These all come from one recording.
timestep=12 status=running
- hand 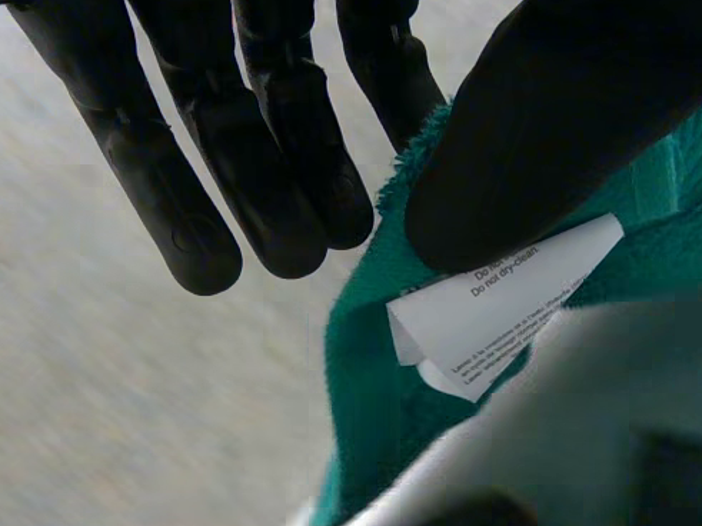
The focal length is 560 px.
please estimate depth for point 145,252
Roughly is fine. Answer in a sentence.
From the lens, point 145,252 is about 56 cm away.
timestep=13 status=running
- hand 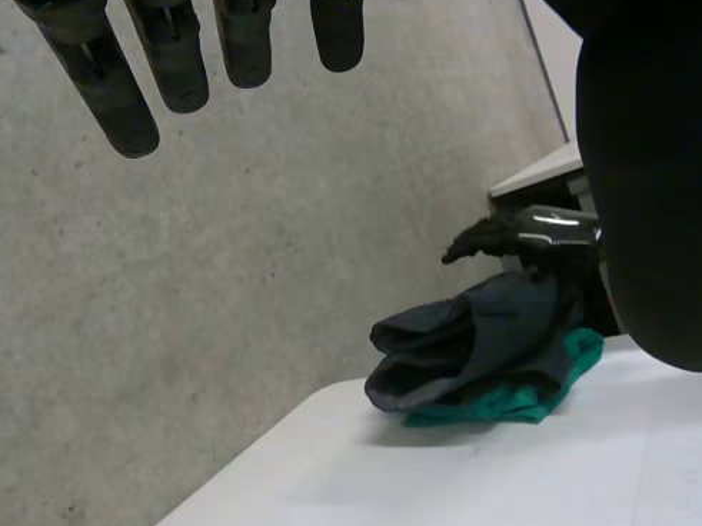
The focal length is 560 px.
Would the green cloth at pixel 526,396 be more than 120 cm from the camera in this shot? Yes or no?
no
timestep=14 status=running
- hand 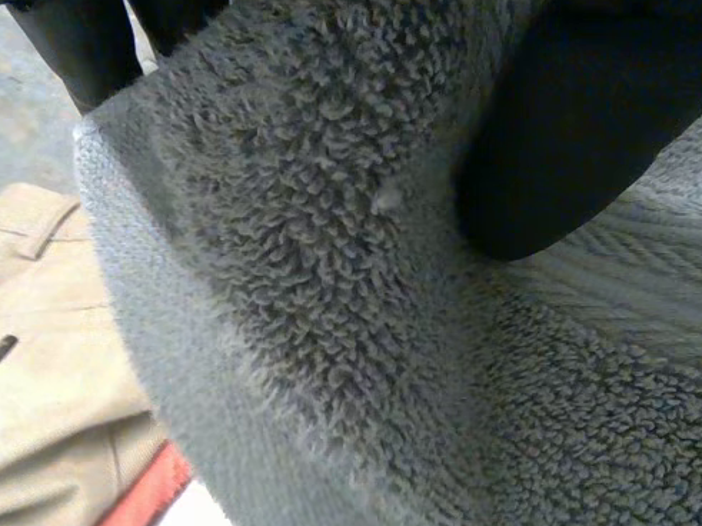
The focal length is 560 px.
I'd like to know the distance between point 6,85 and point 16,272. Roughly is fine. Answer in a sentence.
The real-world distance between point 6,85 and point 16,272 is approximately 27 cm.
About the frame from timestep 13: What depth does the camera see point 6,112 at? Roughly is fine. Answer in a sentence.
Point 6,112 lies at roughly 66 cm from the camera.
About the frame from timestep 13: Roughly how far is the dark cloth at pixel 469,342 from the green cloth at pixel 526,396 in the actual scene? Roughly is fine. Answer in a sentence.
The green cloth at pixel 526,396 lies at a distance from the dark cloth at pixel 469,342 of about 8 cm.
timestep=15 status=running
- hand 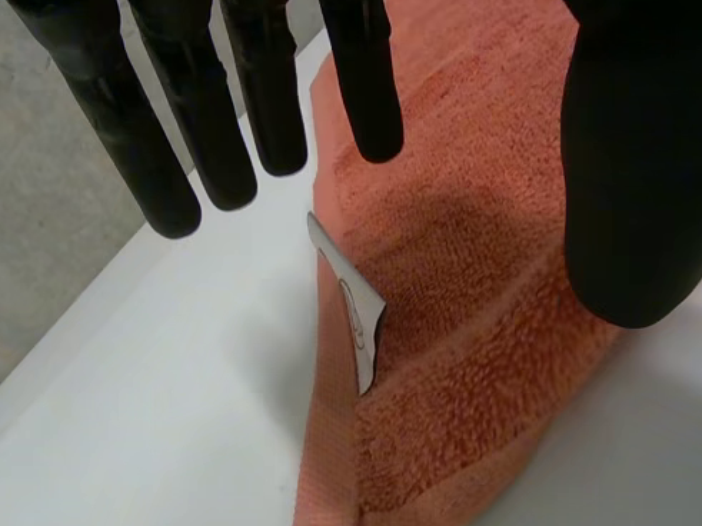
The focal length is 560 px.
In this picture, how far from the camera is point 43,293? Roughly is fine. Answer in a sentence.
The camera's distance to point 43,293 comes out to 53 cm.
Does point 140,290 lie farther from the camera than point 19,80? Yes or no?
no
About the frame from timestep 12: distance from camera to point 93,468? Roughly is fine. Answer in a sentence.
Point 93,468 has a depth from the camera of 52 cm.
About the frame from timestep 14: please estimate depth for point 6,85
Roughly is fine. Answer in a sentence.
The camera's distance to point 6,85 comes out to 52 cm.
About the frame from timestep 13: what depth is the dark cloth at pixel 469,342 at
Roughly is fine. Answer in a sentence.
The z-distance from the camera to the dark cloth at pixel 469,342 is 57 cm.
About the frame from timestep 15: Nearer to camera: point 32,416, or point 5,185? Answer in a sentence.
Measured from the camera, the closer of point 32,416 and point 5,185 is point 32,416.
